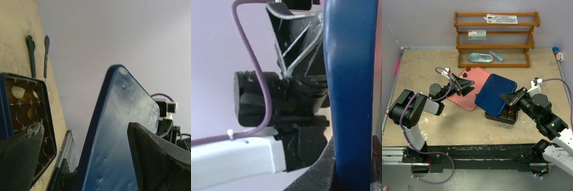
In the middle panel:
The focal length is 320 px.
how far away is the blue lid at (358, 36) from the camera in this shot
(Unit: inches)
3.0 inches

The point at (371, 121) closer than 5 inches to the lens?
yes

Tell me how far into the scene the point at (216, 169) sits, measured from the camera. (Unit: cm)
43.2 centimeters

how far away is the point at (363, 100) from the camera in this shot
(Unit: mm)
80 millimeters

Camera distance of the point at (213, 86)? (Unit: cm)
79.4 centimeters

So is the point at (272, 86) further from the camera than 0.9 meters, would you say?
no

